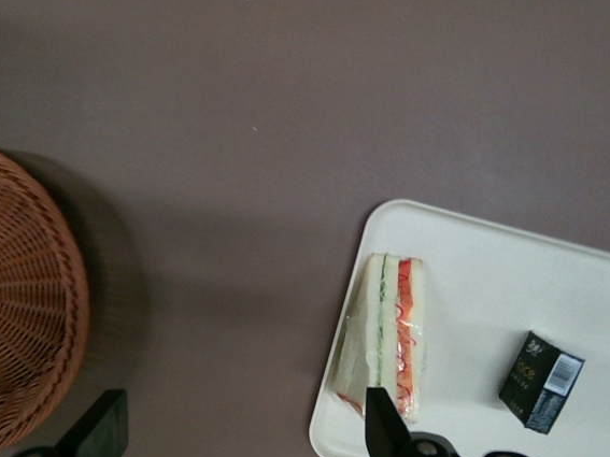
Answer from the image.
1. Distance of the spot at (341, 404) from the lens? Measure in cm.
41.1 cm
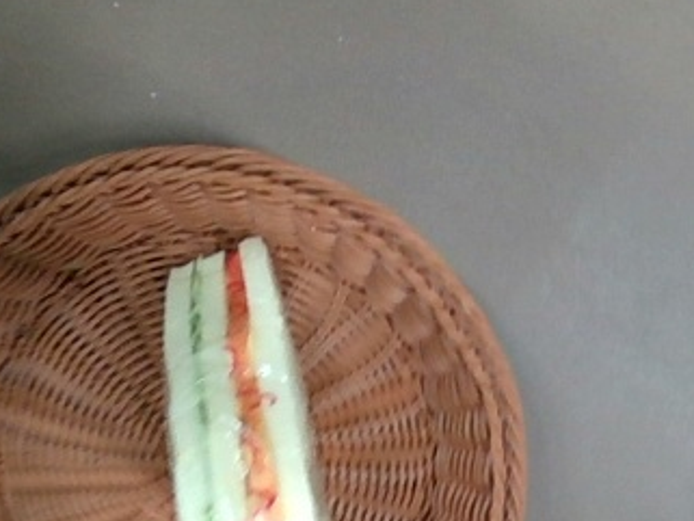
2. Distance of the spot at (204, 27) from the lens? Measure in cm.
40.2 cm
